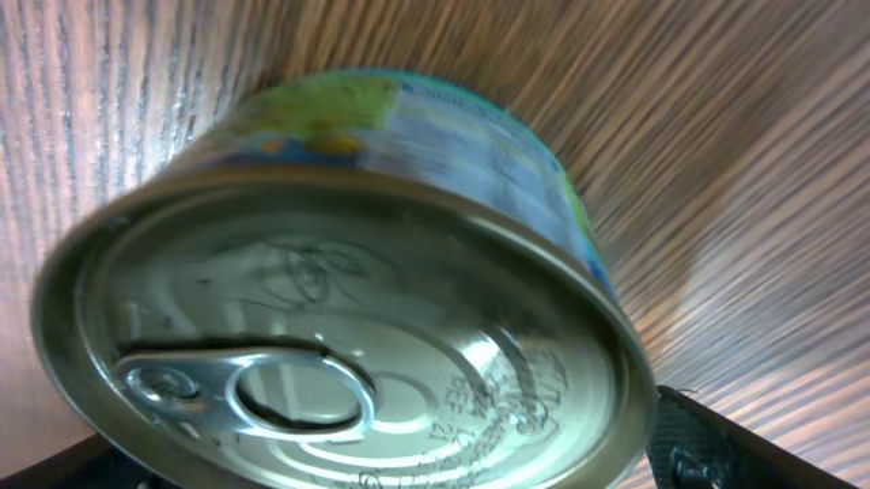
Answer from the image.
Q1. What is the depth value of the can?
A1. 0.049 metres or so.

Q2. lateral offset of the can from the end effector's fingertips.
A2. I'd say 0.006 metres to the left.

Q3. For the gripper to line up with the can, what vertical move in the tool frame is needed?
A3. 0.052 metres up.

